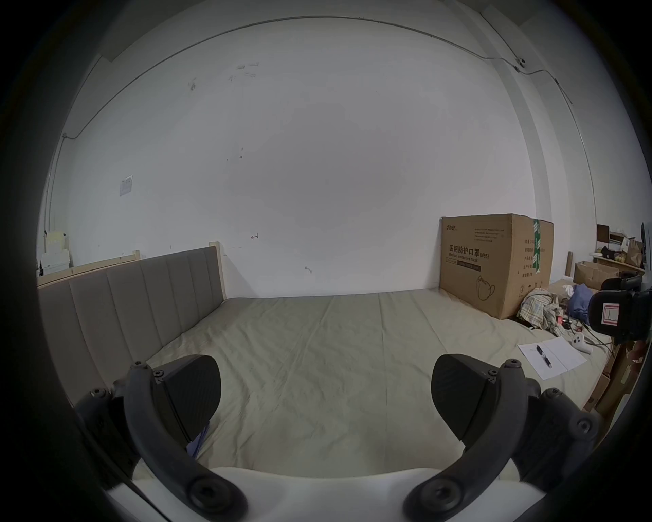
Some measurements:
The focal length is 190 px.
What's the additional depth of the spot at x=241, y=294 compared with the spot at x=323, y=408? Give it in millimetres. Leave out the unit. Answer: 848
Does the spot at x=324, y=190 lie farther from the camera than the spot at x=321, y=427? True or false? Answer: true
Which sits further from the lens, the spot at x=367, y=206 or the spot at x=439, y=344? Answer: spot at x=367, y=206
